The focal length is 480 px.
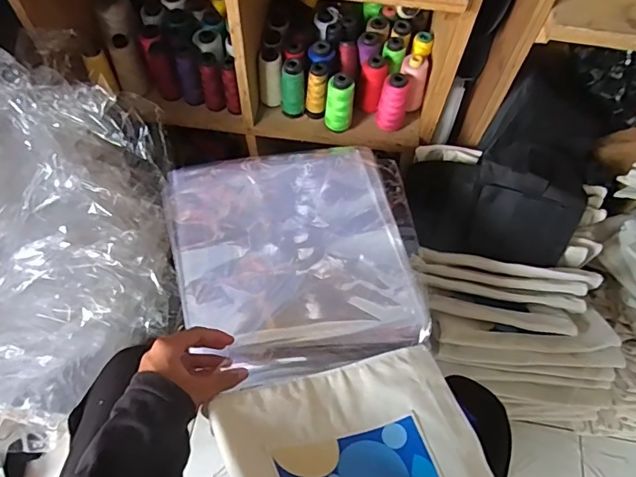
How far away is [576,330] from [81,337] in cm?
73.6

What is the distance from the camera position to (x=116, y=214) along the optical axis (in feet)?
2.305

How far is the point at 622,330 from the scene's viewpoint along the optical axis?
0.901 metres

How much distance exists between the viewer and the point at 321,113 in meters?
0.918

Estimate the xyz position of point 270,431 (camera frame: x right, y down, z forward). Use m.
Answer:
(-0.043, 0.177, 0.439)

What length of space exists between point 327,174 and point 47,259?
15.44 inches

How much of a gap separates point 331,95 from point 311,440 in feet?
1.958

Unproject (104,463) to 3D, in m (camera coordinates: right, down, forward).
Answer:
(-0.164, 0.173, 0.370)

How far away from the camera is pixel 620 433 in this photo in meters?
0.961

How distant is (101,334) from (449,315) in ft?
1.762

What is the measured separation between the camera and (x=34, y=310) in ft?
2.088

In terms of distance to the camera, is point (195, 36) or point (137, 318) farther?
point (195, 36)

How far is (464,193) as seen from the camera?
0.801m

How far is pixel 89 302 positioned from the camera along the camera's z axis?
66.0cm

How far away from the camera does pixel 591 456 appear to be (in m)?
1.001

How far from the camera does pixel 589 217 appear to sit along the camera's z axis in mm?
837

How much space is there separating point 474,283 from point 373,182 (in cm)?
26.4

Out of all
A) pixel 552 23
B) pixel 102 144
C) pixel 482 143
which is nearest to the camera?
pixel 552 23

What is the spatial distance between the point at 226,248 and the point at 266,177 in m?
0.125

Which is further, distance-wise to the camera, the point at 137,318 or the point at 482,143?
the point at 482,143

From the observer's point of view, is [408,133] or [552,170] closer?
[552,170]

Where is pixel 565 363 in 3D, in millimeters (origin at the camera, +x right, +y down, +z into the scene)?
(392, 197, 759)

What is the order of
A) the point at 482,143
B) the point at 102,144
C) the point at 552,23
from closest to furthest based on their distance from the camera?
the point at 552,23, the point at 102,144, the point at 482,143
